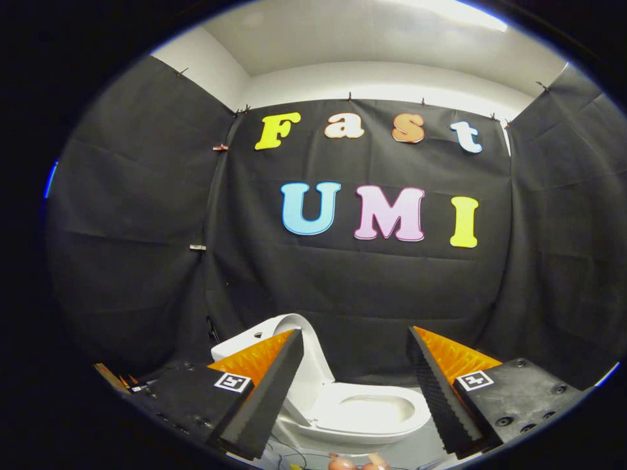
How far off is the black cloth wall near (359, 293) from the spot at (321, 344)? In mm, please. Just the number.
377
